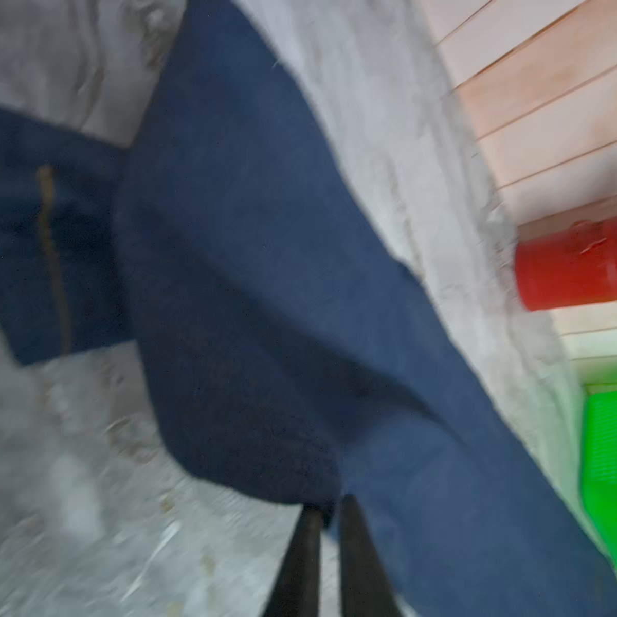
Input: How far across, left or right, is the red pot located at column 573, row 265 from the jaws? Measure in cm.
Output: Right: 28.5cm
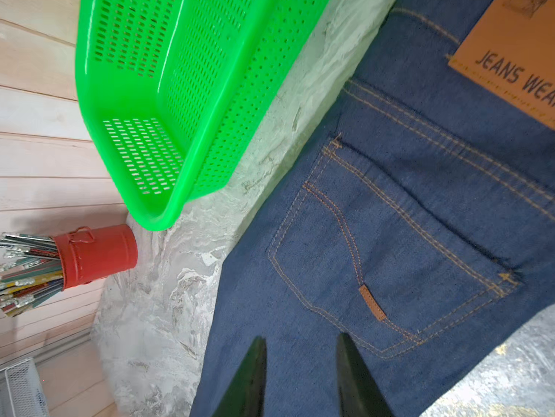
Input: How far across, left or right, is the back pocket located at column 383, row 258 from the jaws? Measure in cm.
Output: Right: 7.0cm
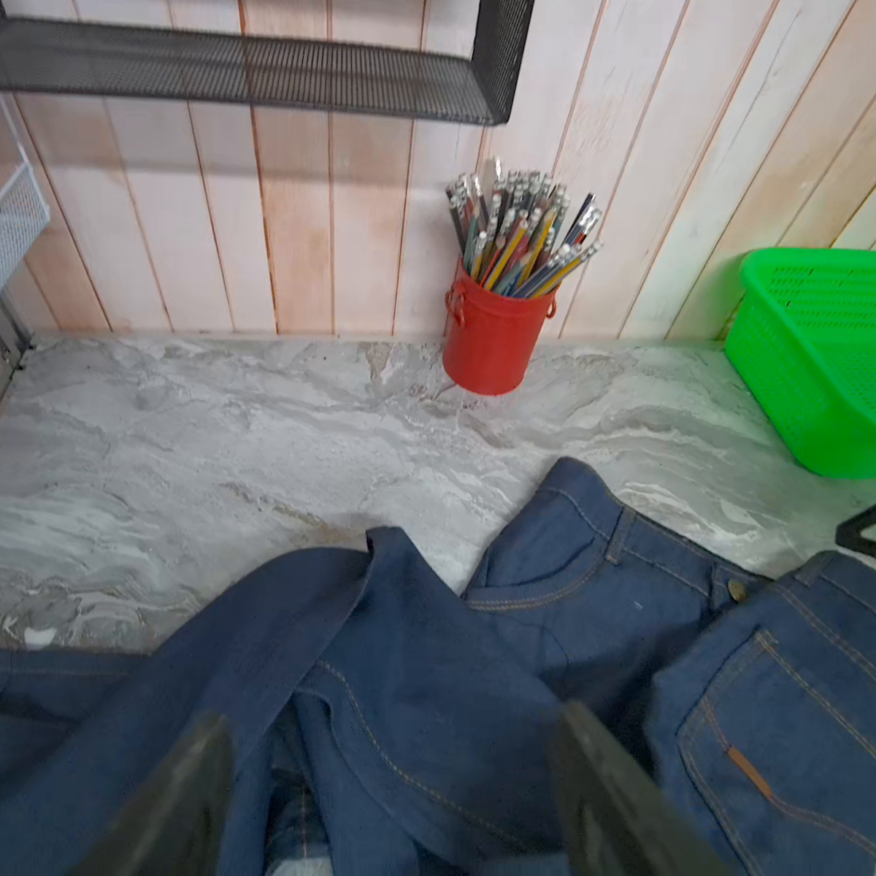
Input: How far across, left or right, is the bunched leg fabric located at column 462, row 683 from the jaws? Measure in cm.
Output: Right: 4.9cm
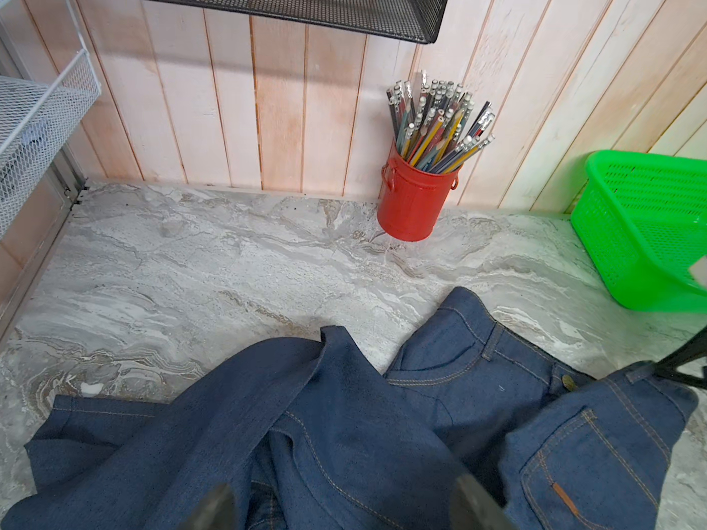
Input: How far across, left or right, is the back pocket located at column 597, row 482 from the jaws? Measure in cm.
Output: Right: 26.3cm
